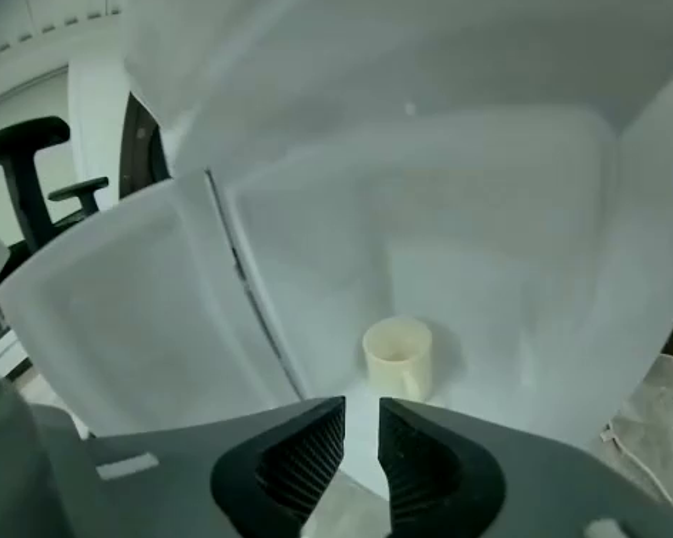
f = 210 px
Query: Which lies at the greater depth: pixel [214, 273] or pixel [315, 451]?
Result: pixel [214, 273]
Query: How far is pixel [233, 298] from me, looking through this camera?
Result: 201 mm
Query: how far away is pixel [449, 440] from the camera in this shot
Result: 51 mm
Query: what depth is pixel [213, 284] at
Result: 185 mm
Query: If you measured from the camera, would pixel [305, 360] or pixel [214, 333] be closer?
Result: pixel [214, 333]
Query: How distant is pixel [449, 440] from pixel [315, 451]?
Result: 56 mm
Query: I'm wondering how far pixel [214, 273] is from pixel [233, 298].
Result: 32 mm
